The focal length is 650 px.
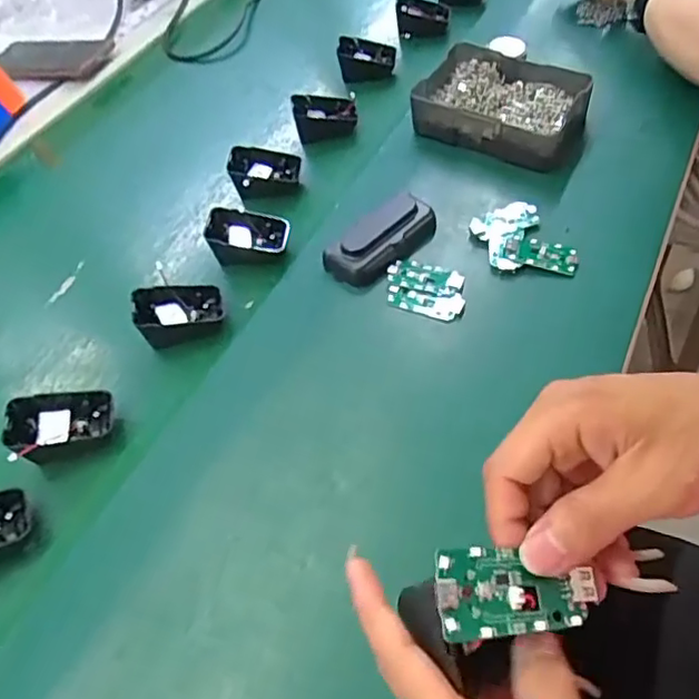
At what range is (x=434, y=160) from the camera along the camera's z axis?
2.127 ft

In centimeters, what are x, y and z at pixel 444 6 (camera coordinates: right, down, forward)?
(12.5, -44.8, 81.2)

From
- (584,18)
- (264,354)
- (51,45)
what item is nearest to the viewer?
(264,354)

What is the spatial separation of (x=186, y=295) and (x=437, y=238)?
0.222 meters

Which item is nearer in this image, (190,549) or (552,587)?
(552,587)

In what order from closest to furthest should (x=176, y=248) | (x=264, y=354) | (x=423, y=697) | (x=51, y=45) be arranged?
(x=423, y=697) < (x=264, y=354) < (x=176, y=248) < (x=51, y=45)

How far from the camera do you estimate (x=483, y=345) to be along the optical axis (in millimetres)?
518

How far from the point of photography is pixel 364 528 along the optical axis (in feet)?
1.420

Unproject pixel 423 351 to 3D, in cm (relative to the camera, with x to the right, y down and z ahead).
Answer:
(6.1, 0.1, 51.4)

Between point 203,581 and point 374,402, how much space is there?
16.5 centimetres

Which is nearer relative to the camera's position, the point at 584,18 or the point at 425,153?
the point at 425,153

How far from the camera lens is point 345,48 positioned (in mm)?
741

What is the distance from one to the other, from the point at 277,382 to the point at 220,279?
0.142 meters

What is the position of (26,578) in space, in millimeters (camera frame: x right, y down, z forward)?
(-213, 152, 473)

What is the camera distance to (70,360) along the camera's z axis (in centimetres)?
57.0

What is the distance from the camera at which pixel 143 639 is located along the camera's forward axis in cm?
41.7

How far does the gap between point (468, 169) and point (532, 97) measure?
0.108 m

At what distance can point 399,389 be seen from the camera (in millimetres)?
497

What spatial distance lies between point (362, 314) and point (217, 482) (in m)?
0.172

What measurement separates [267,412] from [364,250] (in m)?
0.158

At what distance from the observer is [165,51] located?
34.30 inches

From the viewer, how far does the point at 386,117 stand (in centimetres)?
74.0

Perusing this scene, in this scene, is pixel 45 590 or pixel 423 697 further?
pixel 45 590
